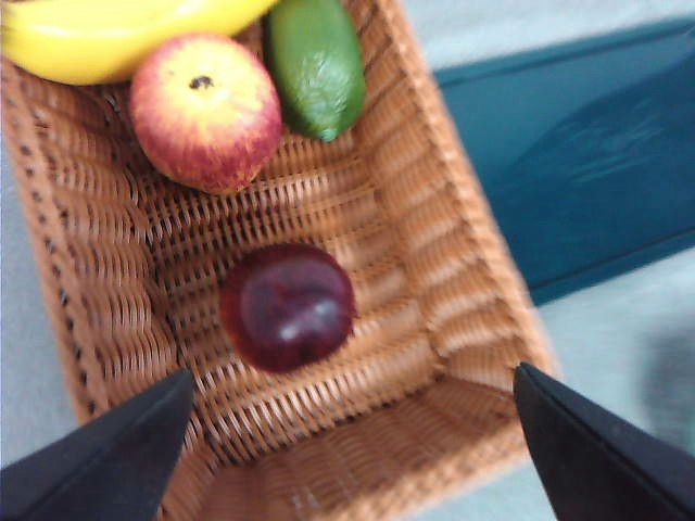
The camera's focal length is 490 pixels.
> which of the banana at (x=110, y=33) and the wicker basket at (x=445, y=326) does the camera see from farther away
The wicker basket.
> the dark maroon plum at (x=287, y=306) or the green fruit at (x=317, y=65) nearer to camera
The dark maroon plum.
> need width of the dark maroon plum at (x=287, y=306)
61 millimeters.
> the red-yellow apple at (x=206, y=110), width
67 millimeters.
